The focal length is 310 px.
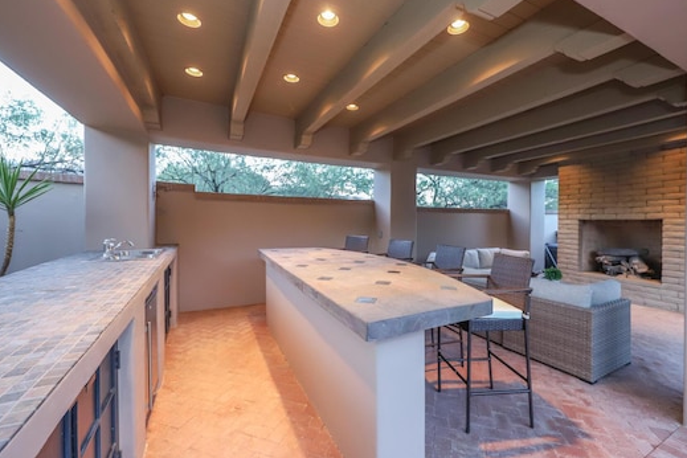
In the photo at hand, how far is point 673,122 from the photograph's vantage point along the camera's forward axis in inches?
136

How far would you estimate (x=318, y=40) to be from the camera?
2429 mm

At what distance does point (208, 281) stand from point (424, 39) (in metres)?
3.93

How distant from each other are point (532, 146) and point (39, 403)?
5.17 m

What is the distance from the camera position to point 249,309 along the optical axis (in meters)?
4.38

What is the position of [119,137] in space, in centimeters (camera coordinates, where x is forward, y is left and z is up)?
(325, 231, 95)

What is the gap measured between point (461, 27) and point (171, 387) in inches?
131

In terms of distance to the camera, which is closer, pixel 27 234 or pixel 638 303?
pixel 27 234

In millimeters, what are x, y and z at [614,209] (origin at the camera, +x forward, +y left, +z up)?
(4936, -4495, 312)

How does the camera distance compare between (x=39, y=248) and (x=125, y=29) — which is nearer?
(x=125, y=29)

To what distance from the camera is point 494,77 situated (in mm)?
2405

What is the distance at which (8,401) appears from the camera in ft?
1.94

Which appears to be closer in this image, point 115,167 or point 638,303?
point 115,167

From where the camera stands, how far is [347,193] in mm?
9331

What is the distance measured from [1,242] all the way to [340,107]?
145 inches

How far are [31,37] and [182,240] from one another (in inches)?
113

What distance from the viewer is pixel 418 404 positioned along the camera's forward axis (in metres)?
1.28

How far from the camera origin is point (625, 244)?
5464 mm

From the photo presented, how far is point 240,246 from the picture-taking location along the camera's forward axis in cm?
454

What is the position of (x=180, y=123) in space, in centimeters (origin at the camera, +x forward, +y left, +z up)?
(369, 192, 124)

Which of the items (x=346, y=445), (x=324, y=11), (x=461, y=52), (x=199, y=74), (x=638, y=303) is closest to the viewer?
(x=346, y=445)

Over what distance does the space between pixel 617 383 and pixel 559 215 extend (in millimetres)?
4256

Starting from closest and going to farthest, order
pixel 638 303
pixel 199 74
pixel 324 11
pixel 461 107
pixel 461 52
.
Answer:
1. pixel 324 11
2. pixel 461 52
3. pixel 199 74
4. pixel 461 107
5. pixel 638 303
